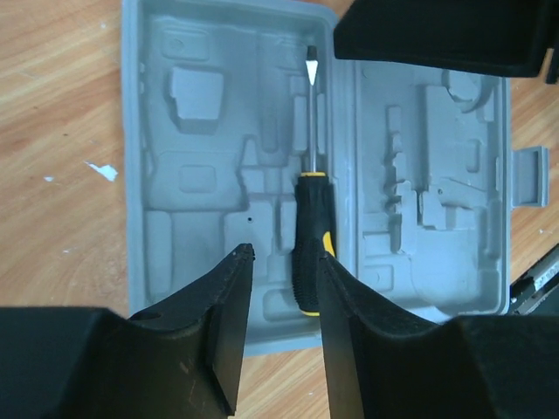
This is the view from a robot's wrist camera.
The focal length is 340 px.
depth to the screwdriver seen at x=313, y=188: 0.197 meters
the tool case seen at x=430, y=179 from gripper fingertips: 0.134 meters
